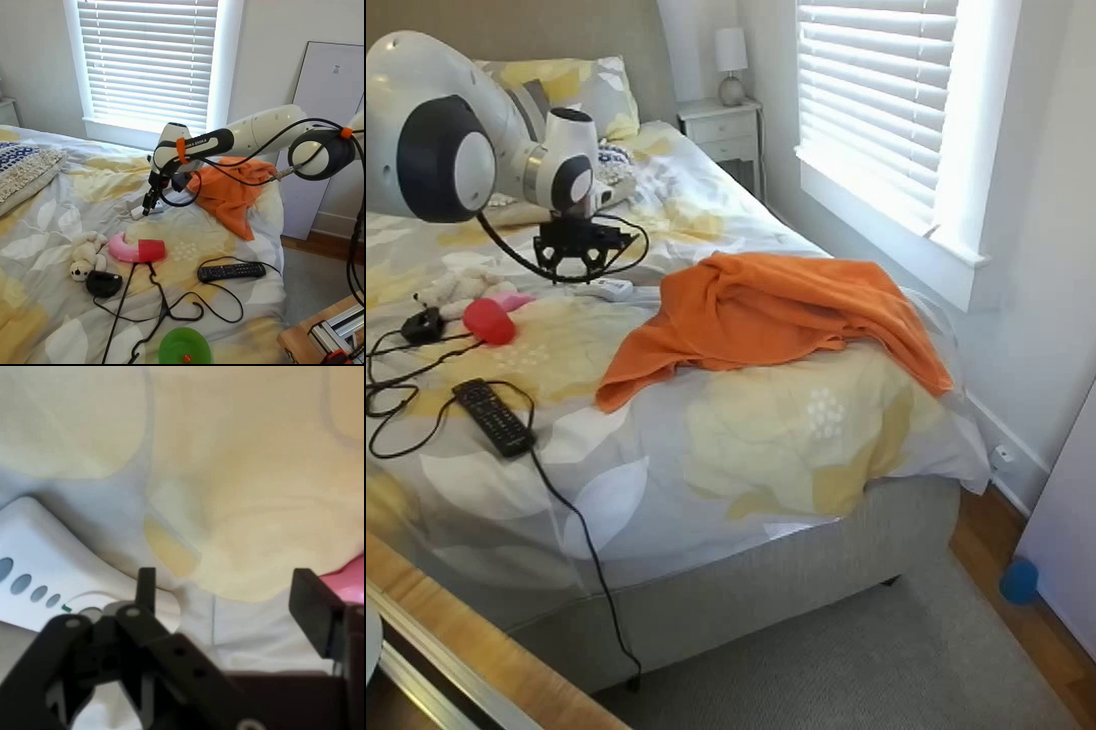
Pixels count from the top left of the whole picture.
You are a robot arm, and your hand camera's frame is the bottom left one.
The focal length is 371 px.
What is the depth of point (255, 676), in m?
0.10
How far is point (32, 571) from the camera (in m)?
0.17
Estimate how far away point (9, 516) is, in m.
0.17
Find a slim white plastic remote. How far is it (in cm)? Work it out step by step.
Position in the image: (51, 565)
Endpoints: (9, 623), (77, 539)
Span in pixels = sqrt((77 - 9)^2 + (623 - 539)^2) = 108 px
True span ≈ 5.5 cm
Distance = focal length * true span / span in pixels = 371 * 5.5 / 108 = 18.9 cm
